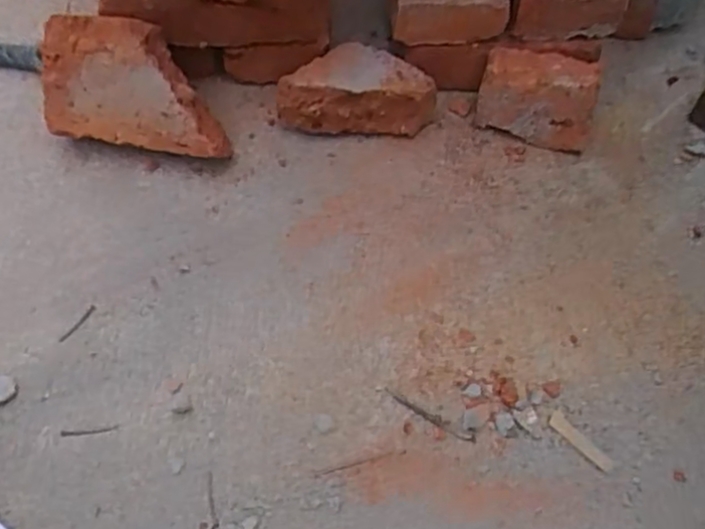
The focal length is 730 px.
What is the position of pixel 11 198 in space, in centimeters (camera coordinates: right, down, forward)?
(-29.6, -5.7, 63.6)

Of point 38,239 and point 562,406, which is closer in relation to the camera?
point 562,406

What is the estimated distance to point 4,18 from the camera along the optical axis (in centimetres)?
76.4

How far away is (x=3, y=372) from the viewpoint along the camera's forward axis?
544 mm

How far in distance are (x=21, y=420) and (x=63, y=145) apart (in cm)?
25.9

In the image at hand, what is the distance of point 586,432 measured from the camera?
52.7 centimetres

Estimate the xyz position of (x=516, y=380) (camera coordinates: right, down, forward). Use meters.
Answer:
(0.123, 0.087, 0.548)

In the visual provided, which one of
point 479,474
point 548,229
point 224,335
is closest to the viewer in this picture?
point 479,474

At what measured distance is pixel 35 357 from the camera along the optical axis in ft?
1.816

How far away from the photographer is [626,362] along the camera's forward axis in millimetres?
561

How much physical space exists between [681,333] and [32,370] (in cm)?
49.9

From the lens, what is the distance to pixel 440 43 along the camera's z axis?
67.8cm

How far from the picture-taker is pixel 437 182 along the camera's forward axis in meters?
0.663

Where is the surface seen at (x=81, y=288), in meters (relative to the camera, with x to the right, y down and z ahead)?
(-0.216, 0.019, 0.585)

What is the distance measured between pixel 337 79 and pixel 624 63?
1.005 feet

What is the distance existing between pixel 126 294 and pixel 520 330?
1.027 feet

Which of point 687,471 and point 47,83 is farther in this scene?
point 47,83

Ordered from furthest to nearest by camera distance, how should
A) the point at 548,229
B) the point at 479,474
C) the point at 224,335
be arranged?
the point at 548,229 > the point at 224,335 > the point at 479,474

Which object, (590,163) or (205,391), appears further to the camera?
(590,163)

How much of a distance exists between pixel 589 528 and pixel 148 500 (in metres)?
0.296

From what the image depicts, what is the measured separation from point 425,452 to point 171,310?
225mm

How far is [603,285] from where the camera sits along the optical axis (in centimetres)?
60.0

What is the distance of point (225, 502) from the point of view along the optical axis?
0.495 metres
